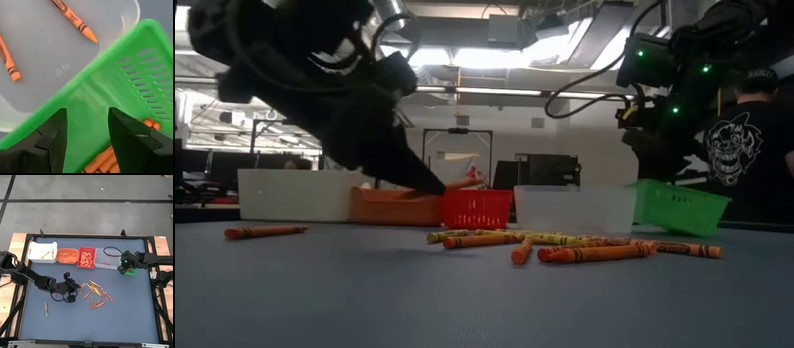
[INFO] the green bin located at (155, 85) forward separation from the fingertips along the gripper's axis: 4 centimetres
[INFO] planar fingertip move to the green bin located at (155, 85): right: 6 centimetres, then up: 1 centimetre
